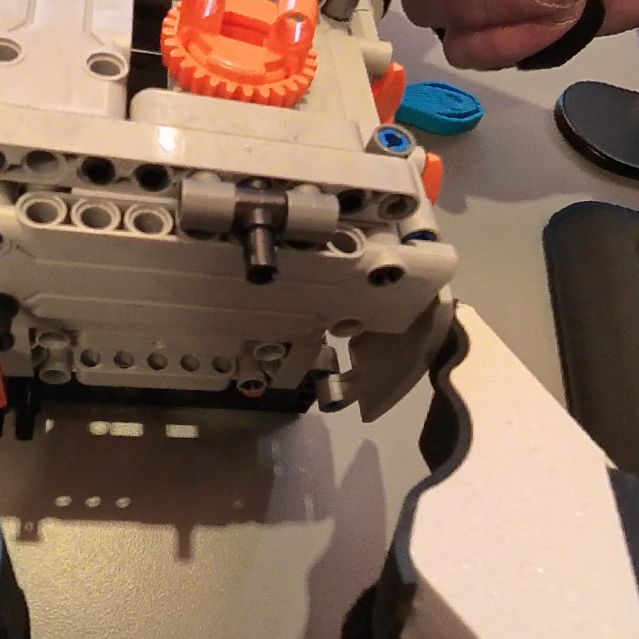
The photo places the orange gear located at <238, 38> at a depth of 11.0 centimetres.
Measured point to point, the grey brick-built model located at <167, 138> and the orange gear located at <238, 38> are 3.2 centimetres apart.
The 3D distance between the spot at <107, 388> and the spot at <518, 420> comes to 10.4 centimetres.
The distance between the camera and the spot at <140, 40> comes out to 11.7 centimetres.
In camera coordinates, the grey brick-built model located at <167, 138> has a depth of 8.9 centimetres.
